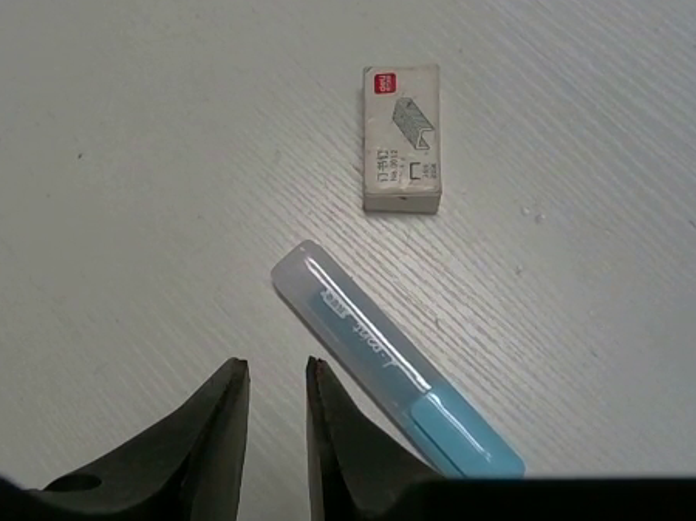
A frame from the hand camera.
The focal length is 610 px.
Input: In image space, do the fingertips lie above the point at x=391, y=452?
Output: Yes.
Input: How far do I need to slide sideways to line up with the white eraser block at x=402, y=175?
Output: My estimate is 0.044m to the right.
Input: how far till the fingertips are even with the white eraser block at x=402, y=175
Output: It's 0.102m.
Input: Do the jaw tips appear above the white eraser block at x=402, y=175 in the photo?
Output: No.
